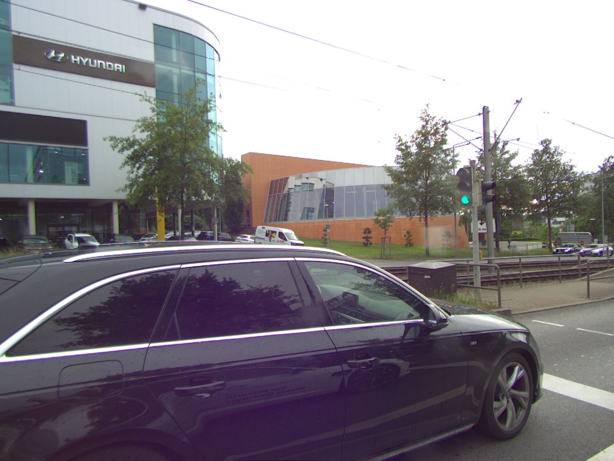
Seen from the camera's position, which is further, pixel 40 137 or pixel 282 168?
pixel 282 168

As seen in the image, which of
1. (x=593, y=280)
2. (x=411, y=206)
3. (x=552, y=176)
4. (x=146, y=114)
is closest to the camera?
(x=146, y=114)

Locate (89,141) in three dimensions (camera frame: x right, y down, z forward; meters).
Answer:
(-17.89, -6.99, 30.13)

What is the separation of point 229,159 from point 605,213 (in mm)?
64622

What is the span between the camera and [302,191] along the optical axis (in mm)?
64734

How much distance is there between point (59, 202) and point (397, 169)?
3369 cm

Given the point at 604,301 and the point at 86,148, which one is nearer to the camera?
the point at 604,301

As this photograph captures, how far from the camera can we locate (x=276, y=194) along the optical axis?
6580 centimetres

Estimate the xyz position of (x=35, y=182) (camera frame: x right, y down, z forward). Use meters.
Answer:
(-20.89, -3.55, 27.88)

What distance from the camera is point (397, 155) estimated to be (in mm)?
38355

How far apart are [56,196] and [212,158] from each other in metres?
20.9

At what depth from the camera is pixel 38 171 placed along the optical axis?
1107 inches

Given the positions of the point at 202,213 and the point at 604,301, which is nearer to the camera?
the point at 604,301

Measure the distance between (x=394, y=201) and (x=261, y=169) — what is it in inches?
1275

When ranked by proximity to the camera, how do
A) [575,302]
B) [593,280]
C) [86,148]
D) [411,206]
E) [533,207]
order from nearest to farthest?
[575,302] → [593,280] → [86,148] → [411,206] → [533,207]

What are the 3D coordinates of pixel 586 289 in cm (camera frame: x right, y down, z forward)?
(771, 156, 1090)

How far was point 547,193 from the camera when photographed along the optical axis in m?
48.8

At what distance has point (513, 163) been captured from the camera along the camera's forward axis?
44714 mm

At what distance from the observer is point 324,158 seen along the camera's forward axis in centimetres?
7345

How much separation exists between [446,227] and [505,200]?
46.1 feet

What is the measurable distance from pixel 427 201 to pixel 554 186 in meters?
21.7

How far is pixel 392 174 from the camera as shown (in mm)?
38456

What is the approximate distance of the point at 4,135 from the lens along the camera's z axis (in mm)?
26733
